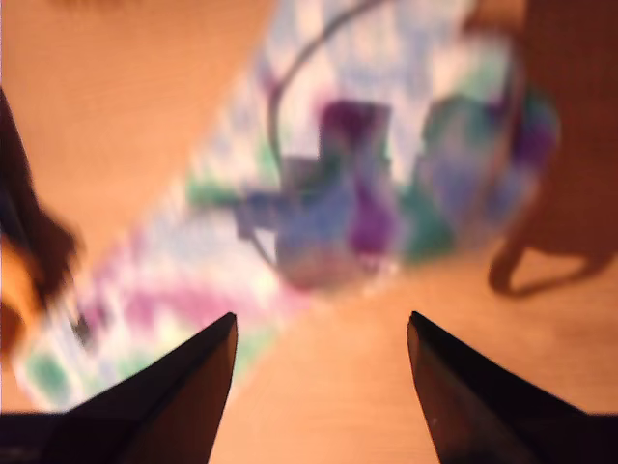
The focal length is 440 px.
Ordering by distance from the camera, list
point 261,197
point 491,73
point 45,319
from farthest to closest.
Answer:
1. point 45,319
2. point 261,197
3. point 491,73

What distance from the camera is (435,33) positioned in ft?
0.60

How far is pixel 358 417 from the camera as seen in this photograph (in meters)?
0.23

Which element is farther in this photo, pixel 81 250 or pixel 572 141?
pixel 81 250

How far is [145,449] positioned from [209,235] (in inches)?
5.88

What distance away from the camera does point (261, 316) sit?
228 millimetres

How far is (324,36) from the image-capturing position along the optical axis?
0.616 ft

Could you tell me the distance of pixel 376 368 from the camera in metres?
0.23

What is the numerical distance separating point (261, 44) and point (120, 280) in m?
0.14

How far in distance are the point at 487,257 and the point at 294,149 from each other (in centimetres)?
10.3

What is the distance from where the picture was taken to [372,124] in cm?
19.5

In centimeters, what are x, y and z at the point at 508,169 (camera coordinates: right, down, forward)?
(8.5, -2.9, 19.4)

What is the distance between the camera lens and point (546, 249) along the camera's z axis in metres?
0.20

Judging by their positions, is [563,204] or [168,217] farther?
[168,217]

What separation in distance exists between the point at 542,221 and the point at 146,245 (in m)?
0.19

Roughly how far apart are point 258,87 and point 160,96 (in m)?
0.05

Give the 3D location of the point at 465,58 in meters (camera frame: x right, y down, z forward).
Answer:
(0.063, -0.074, 0.185)

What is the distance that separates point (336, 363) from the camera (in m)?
0.23

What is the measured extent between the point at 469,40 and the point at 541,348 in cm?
14.6

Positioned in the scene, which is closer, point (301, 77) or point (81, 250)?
point (301, 77)

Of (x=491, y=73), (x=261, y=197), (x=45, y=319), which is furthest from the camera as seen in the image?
(x=45, y=319)

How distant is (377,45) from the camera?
0.19m

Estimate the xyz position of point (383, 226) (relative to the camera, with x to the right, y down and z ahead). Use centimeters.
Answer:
(3.2, -0.4, 20.8)
